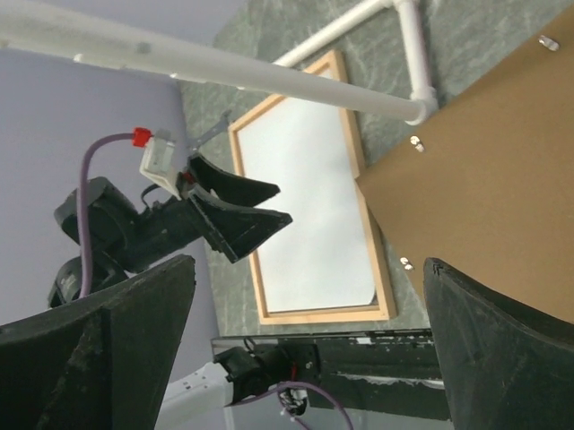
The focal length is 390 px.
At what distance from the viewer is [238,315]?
3.034ft

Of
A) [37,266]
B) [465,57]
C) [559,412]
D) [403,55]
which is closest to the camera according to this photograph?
[559,412]

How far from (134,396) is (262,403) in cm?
82.9

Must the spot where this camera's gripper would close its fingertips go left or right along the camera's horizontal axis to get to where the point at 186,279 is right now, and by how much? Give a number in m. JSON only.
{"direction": "left", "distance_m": 0.044}

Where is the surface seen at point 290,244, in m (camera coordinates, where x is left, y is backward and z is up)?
(-0.008, -0.760, -0.056)

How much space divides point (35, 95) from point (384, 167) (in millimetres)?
809

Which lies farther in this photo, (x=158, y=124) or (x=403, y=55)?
(x=158, y=124)

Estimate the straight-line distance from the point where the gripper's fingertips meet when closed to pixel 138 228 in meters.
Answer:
0.361

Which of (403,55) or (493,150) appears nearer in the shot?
(493,150)

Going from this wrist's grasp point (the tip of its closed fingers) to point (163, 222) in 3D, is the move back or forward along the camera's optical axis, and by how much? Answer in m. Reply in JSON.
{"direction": "forward", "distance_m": 0.311}

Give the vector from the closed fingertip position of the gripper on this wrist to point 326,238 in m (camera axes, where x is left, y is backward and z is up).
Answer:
(-0.062, -0.536, -0.024)

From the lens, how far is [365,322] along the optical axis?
62.6 centimetres

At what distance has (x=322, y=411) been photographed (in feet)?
2.324

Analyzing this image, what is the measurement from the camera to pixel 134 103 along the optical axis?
1044 mm

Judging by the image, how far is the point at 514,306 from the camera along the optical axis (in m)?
0.089

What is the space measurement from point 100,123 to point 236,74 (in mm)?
784

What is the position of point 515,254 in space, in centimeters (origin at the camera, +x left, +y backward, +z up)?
(-27.1, -43.8, -4.7)

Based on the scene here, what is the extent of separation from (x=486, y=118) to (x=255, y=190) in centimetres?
30.8

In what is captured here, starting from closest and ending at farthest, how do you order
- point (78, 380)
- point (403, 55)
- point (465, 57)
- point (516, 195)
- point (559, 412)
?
point (559, 412)
point (78, 380)
point (516, 195)
point (465, 57)
point (403, 55)

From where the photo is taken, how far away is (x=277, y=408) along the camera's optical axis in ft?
2.655

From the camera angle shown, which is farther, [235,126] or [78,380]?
[235,126]

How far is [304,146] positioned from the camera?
717 millimetres

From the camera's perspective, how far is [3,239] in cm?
80.6

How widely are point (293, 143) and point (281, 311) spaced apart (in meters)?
0.335

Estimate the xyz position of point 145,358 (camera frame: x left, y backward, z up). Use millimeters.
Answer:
(39, -111, -40)

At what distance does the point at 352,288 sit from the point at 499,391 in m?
0.571

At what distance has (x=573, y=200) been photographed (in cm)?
39.0
